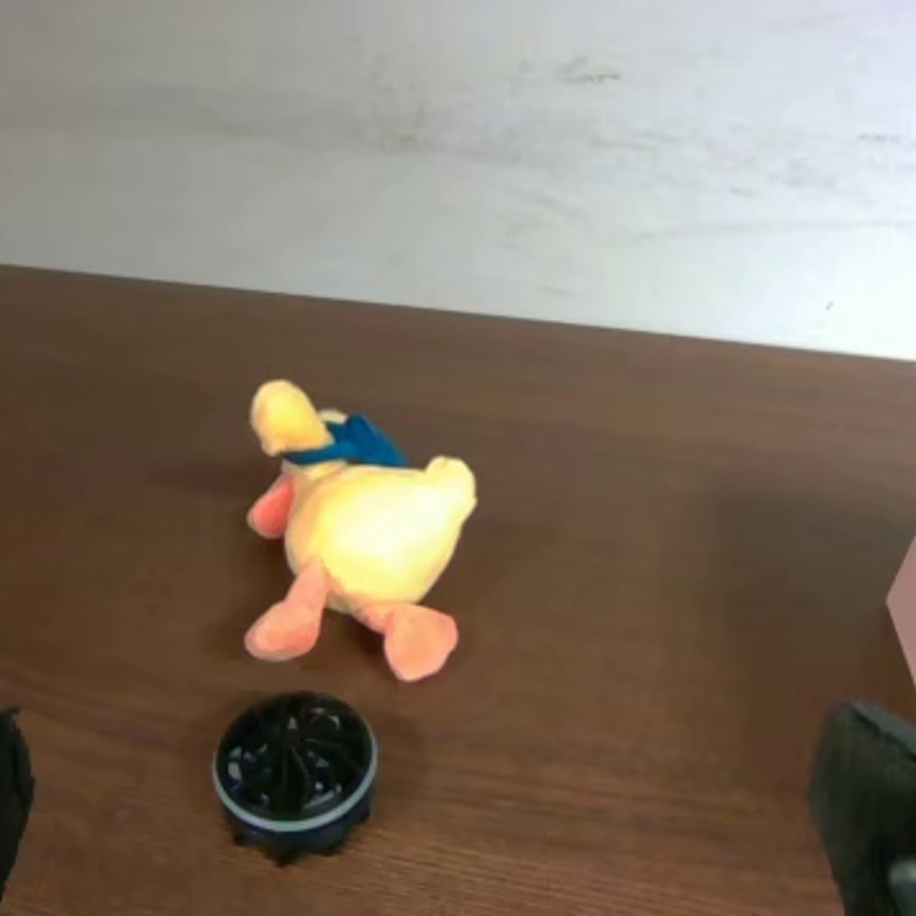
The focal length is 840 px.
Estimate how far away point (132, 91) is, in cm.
58.9
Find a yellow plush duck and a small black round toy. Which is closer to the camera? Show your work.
Yellow plush duck: at (360, 537), depth: about 32.0 cm
Small black round toy: at (296, 768), depth: about 25.8 cm
Depths: 25.8 < 32.0
Answer: small black round toy
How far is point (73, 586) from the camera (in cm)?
36.3
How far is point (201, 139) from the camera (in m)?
0.598
